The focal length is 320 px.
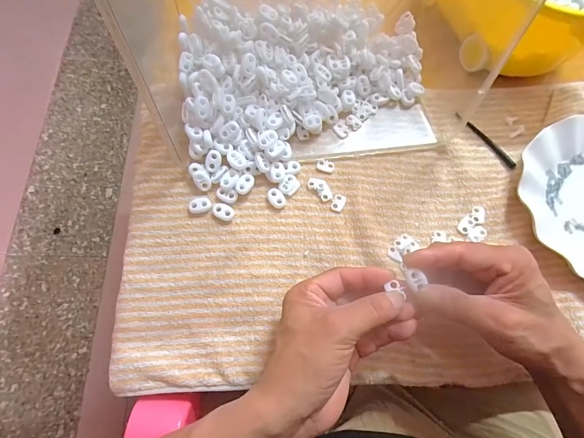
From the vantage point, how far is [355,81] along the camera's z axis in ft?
1.203

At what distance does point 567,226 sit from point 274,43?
360 millimetres

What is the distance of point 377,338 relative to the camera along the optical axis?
260 millimetres

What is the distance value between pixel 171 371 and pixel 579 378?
318 mm

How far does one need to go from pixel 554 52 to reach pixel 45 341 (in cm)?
104.9

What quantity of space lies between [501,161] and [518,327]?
0.208 m

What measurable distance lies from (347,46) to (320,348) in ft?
1.023

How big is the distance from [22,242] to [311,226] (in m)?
0.877

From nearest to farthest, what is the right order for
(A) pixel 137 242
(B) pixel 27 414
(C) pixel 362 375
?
(C) pixel 362 375 → (A) pixel 137 242 → (B) pixel 27 414

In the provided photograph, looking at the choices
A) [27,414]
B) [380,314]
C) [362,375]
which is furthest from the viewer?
[27,414]

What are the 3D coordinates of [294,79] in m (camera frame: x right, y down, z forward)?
(0.003, -0.145, 0.337)

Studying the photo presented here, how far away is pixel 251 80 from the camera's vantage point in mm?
333

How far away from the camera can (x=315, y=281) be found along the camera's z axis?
0.264 m

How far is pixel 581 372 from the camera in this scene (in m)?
0.233

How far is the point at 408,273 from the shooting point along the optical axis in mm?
260

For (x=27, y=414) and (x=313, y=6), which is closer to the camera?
(x=313, y=6)

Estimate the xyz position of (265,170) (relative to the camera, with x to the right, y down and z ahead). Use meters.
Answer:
(-0.027, -0.049, 0.333)

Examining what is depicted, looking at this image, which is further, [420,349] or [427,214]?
[427,214]

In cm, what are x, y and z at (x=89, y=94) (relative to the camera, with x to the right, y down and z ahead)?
(-61.4, -37.8, 98.1)

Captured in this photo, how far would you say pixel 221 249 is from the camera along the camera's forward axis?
0.322 m

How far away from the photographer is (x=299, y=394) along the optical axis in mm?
207

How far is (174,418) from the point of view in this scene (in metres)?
0.282

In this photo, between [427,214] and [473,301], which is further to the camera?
[427,214]
